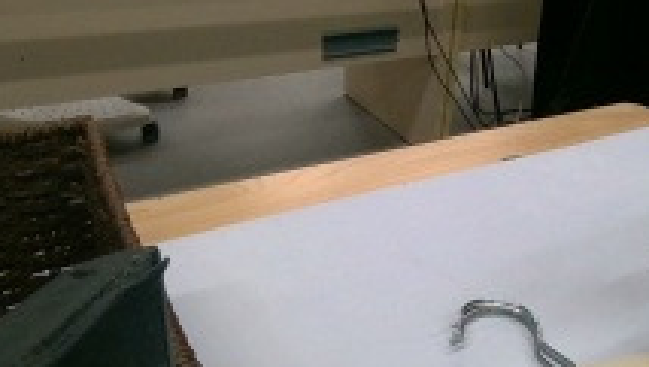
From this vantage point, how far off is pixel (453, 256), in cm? 44.7 centimetres.
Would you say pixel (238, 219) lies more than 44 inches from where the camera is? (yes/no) No
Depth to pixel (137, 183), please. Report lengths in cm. 179.0 centimetres or so.
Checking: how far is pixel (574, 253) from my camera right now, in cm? Roughly 45.0 centimetres from the viewpoint.
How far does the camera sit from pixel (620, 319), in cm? 38.5 centimetres or so.
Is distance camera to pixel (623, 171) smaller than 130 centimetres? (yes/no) Yes
